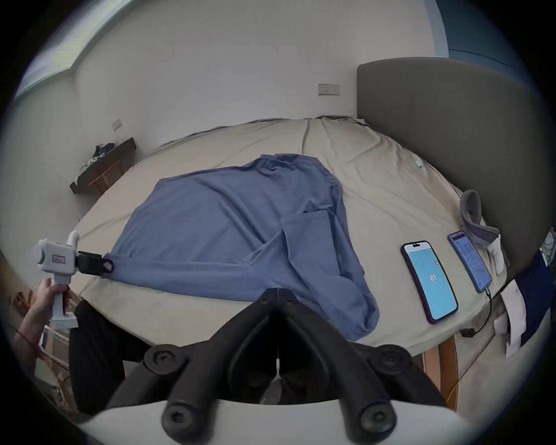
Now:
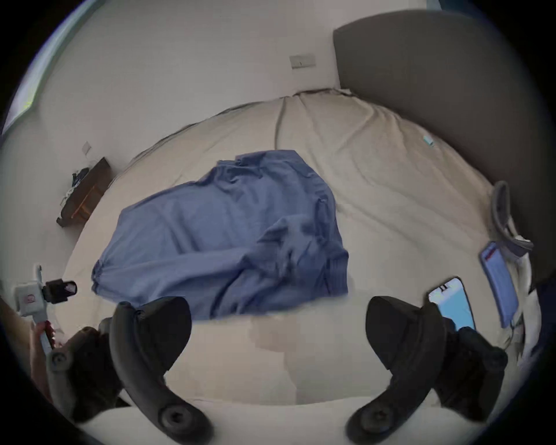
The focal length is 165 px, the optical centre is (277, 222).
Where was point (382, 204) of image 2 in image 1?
[373, 195]
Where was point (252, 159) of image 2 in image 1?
[288, 157]
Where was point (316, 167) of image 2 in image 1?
[331, 170]
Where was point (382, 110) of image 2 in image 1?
[387, 139]
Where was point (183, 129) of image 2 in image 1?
[214, 129]
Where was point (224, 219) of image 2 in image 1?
[266, 191]
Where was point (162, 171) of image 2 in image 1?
[200, 157]
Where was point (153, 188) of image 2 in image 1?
[194, 168]
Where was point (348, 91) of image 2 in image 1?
[363, 121]
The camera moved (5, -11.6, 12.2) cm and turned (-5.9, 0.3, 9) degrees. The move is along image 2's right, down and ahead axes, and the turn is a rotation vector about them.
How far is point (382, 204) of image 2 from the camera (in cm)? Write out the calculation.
In image 1: (373, 195)
Lens distortion: too large to triangulate
Depth ≈ 24.8 cm
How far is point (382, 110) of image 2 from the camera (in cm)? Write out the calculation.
In image 1: (387, 139)
Lens distortion: too large to triangulate
Depth ≈ 53.6 cm
